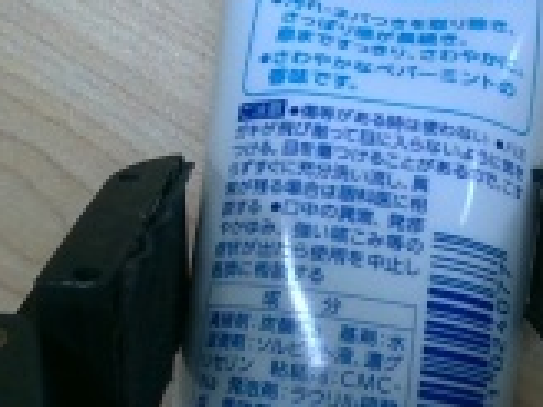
Is there a white toothpaste tube in view?
Yes
closer one? the surface at 160,117 / the surface at 279,87
surface at 279,87
Estimate the distance from the camera to the surface at 240,47. (Unit: meters) Roughly is fine. Leave out the unit.
0.10
